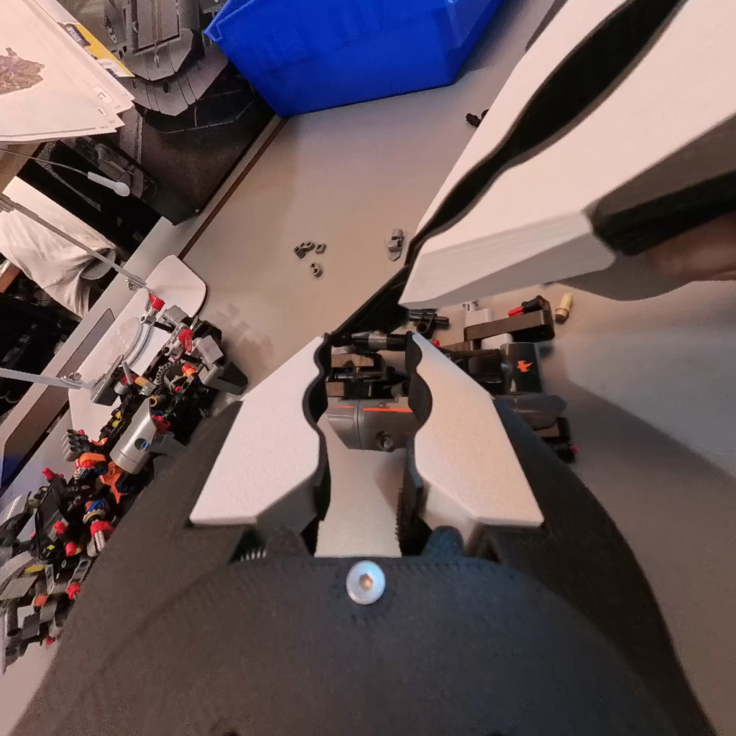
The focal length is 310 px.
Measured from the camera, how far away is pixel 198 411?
9.78 inches

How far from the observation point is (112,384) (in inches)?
10.39

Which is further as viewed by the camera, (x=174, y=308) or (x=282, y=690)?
(x=174, y=308)

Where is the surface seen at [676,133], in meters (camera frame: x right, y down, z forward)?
(0.041, -0.031, 0.041)

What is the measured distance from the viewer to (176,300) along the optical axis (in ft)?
1.150

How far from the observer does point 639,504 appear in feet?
0.369

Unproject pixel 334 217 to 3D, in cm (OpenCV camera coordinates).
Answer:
(-3.0, -13.2, 27.1)

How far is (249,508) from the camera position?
0.210 ft

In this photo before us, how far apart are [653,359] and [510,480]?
106 millimetres

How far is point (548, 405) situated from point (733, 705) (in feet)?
0.308

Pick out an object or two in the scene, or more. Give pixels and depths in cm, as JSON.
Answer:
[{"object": "dark grey sub-assembly", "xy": [370, 421], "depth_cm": 13.9}]

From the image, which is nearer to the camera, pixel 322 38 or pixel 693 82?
pixel 693 82

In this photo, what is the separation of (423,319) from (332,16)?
0.275m

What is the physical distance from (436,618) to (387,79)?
15.07 inches

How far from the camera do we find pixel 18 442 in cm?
43.0

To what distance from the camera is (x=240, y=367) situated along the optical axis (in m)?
0.255

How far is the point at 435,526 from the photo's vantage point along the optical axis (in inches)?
2.82

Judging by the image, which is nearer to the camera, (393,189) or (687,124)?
(687,124)
